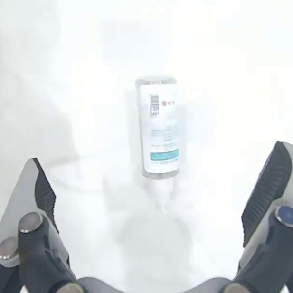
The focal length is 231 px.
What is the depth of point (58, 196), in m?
0.280
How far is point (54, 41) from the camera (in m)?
0.234
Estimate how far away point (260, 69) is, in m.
0.228
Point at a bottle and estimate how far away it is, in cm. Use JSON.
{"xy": [157, 126], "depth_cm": 20.9}
